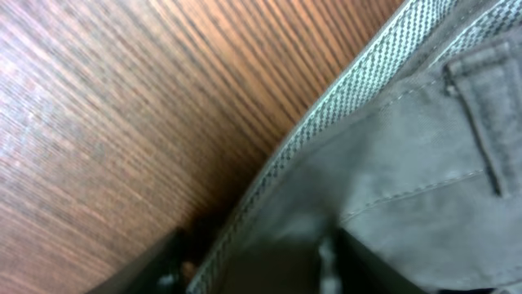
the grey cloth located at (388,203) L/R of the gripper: Right
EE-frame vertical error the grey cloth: Up by 0.8 cm
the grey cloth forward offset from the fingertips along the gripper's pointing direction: 1.1 cm
